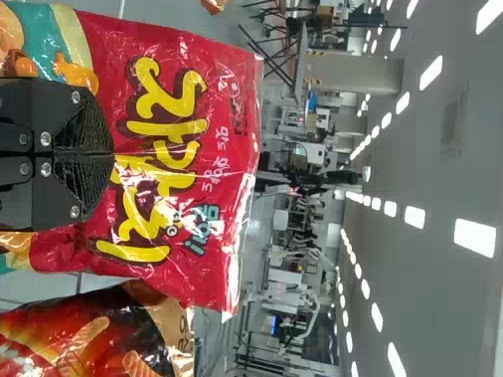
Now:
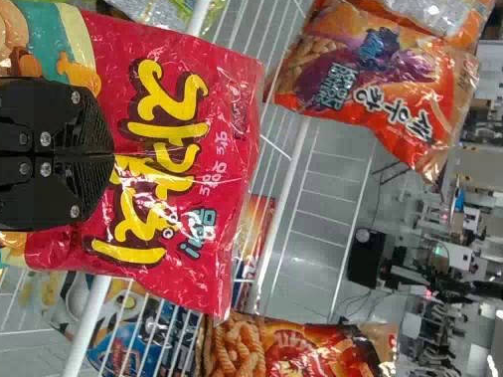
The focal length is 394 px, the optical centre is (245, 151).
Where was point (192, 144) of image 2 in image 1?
moved
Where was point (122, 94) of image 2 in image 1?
moved
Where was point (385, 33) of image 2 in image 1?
out of view
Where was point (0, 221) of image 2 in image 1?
on the gripper
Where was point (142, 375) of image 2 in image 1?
out of view
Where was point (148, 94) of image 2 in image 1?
moved
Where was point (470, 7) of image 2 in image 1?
out of view
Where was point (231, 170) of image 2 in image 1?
moved
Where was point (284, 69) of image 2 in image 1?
out of view
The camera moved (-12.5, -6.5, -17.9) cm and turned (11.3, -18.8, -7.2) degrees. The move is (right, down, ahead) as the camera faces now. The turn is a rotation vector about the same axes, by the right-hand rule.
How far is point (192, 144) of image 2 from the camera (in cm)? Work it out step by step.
In image 1: it moved, so can't triangulate
Depth by eye ≈ 18.7 cm
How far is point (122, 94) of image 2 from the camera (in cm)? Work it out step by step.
In image 1: it moved, so can't triangulate
Depth by eye ≈ 17.6 cm
